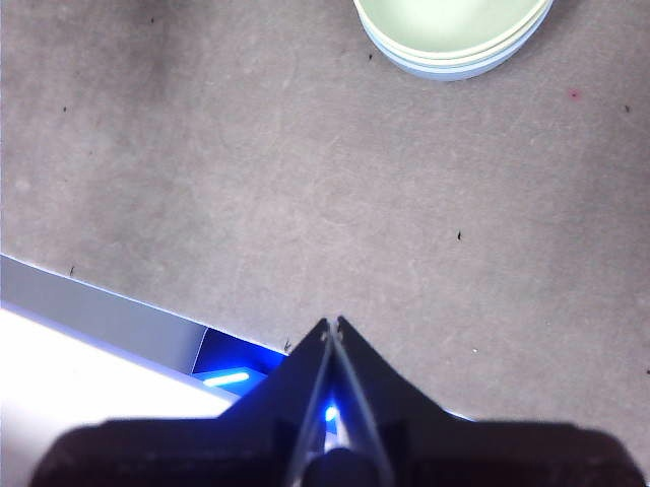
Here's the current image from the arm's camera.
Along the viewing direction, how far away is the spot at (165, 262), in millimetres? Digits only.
408
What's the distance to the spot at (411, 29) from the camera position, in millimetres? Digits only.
352
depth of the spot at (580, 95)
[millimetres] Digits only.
341
